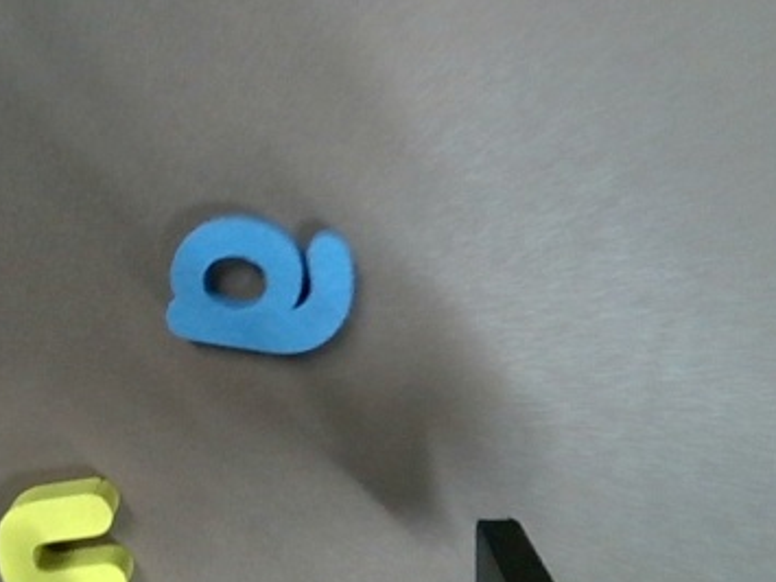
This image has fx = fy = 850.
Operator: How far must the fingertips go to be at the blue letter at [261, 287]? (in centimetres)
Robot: It measures 4.9 cm.
